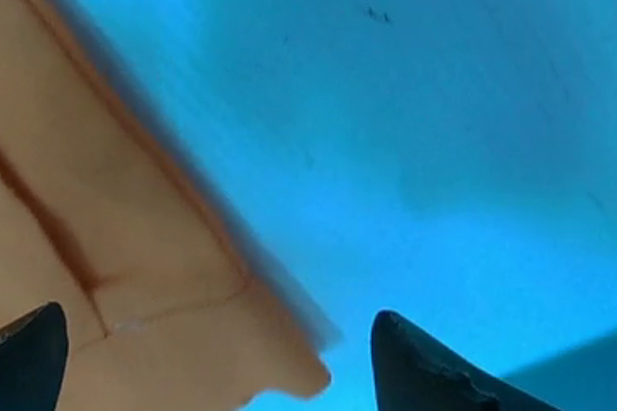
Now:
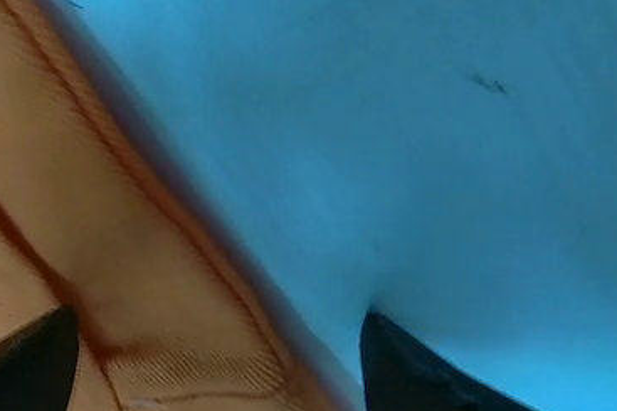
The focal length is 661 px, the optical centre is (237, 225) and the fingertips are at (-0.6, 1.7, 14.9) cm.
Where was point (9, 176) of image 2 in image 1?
[10, 124]
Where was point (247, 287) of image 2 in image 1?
[208, 208]
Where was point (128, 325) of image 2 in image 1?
[111, 255]
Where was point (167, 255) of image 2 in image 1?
[142, 183]
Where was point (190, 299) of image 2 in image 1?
[162, 222]
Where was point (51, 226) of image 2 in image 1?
[44, 166]
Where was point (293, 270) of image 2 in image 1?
[243, 189]
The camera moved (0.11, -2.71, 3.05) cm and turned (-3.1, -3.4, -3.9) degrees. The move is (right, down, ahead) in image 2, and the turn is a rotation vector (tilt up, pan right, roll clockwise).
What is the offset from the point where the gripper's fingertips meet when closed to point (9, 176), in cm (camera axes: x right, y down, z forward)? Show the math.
Match in image 1: (10, 124)
Lens distortion: small
With the camera's turn undone = (10, 124) rotated by (3.1, 3.4, 3.9) degrees = (59, 75)
Shift in y = 75 - 176 = -101 px
Pixels from centre = 75 - 225 = -150 px
Depth = (focal length * move down - pixels from centre * move ahead) / shift = (661 * (-2.71) - (-150) * 3.05) / (-101) = (-1791.31 - (-457.5)) / (-101) = -1333.81 / (-101) = 13.2 cm
Right of the camera = (x - centre x) * depth / focal length = (9 - 237) * 13.2 / 661 = -4.6 cm
Down from the camera = (y - centre y) * depth / focal length = (176 - 225) * 13.2 / 661 = -1.0 cm
From the fingertips = (right, down, depth) - fingertips = (-4.6, -1.0, 13.2) - (-0.6, 1.7, 14.9) = (-4.0, -2.7, -1.7) cm
Would the fingertips close on that exact spot? no
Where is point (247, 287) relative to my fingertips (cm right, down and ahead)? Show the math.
Match in image 1: (208, 208)
Lens distortion: small
With the camera's turn undone = (208, 208) rotated by (3.1, 3.4, 3.9) degrees = (250, 172)
Shift in y = 172 - 287 = -115 px
Pixels from centre = 172 - 225 = -53 px
Depth = (focal length * move down - pixels from centre * move ahead) / shift = (661 * (-2.71) - (-53) * 3.05) / (-115) = (-1791.31 - (-161.65)) / (-115) = -1629.66 / (-115) = 14.2 cm
Right of the camera = (x - centre x) * depth / focal length = (247 - 237) * 14.2 / 661 = 0.2 cm
Down from the camera = (y - centre y) * depth / focal length = (287 - 225) * 14.2 / 661 = 1.3 cm
From the fingertips = (right, down, depth) - fingertips = (0.2, 1.3, 14.2) - (-0.6, 1.7, 14.9) = (0.8, -0.4, -0.7) cm
Would the fingertips close on that exact spot? yes
